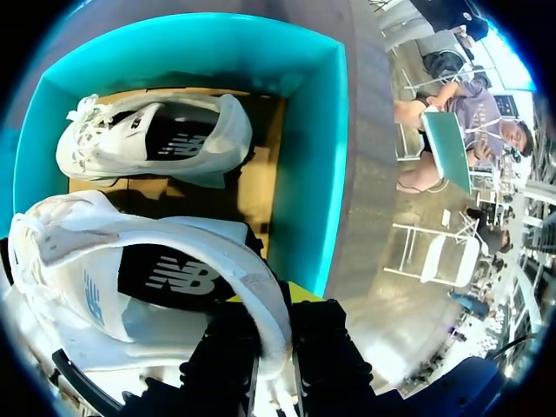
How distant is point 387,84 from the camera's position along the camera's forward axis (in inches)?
11.17

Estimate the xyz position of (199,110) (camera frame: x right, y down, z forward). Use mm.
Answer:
(-75, -99, 147)

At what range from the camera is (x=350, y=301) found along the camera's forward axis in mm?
332

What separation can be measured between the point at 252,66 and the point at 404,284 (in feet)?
7.46

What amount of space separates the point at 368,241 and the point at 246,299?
0.30m

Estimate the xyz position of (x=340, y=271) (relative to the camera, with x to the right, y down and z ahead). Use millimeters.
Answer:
(114, 106, 305)

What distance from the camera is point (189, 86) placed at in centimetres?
18.4

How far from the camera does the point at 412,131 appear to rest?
131.6 centimetres

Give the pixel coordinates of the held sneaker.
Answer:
[131, 278]

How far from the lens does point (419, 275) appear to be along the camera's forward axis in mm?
1164

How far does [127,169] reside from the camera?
4.54 inches

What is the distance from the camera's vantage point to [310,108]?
0.503 ft

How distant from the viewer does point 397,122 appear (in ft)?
2.35

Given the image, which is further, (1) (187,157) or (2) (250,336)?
(1) (187,157)

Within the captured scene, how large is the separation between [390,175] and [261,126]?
0.26 meters

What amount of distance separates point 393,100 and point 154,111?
43.9 cm

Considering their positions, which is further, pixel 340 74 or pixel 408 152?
pixel 408 152

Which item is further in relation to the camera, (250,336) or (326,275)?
(326,275)
